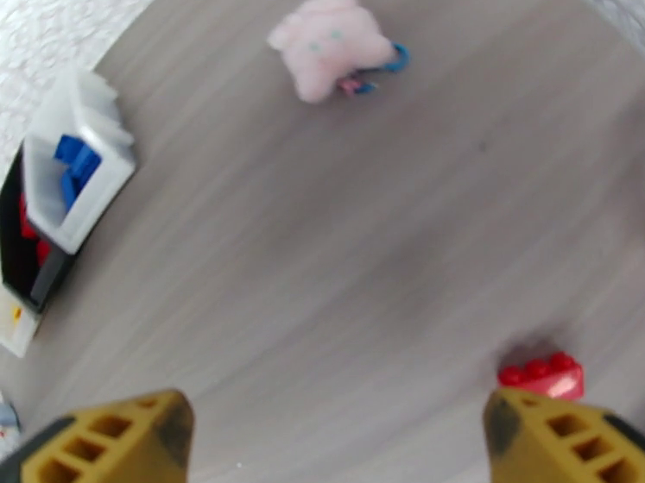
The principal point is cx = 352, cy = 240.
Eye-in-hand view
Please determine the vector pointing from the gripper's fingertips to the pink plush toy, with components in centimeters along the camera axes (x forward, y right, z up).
(11.7, -1.0, 17.5)
